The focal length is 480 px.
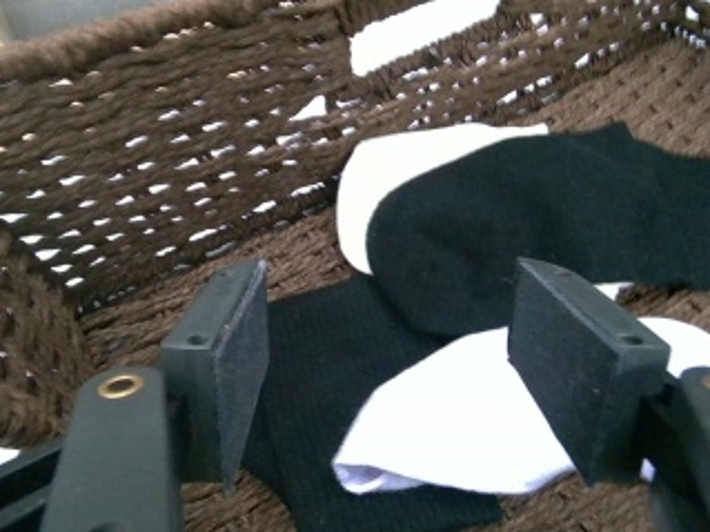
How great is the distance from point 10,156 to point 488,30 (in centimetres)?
19.7

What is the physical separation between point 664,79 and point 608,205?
0.139m

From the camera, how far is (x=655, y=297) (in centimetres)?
21.4

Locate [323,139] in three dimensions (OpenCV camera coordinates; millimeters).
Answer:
(-14, -56, 213)

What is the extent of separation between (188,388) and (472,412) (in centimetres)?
10.6

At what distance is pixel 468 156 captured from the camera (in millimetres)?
224

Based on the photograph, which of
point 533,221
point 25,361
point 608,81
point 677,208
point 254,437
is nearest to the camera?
point 25,361

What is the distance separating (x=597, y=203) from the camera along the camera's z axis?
7.77 inches

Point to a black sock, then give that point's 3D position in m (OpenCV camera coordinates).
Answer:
[579,223], at (0.088, -0.017, 0.193)

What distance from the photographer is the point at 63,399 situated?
150 mm

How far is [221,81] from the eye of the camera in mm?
169

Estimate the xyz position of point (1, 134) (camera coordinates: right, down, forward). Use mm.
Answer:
(-108, -40, 143)

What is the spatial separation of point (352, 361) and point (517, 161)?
4.38 inches

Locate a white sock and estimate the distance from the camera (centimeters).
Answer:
(468,428), 15.0 centimeters

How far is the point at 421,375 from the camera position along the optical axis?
16.5 cm

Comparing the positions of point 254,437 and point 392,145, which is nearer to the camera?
point 254,437

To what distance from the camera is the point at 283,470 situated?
16.7cm

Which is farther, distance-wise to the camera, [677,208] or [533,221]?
[677,208]

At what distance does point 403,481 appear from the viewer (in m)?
0.155
